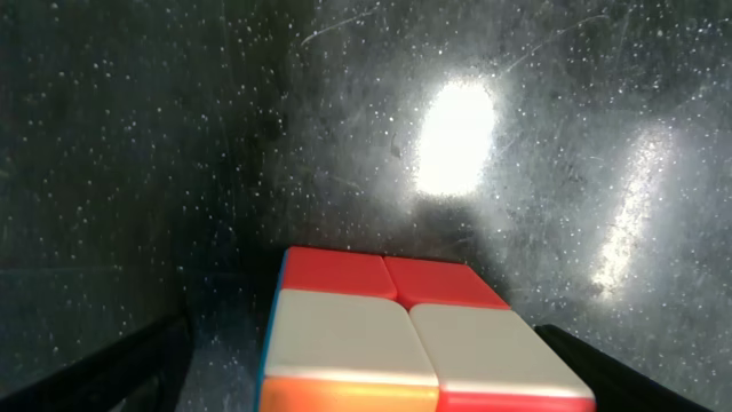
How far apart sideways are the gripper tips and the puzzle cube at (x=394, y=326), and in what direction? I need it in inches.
0.2 inches right

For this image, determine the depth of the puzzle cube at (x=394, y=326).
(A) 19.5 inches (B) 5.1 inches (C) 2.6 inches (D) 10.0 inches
(C)

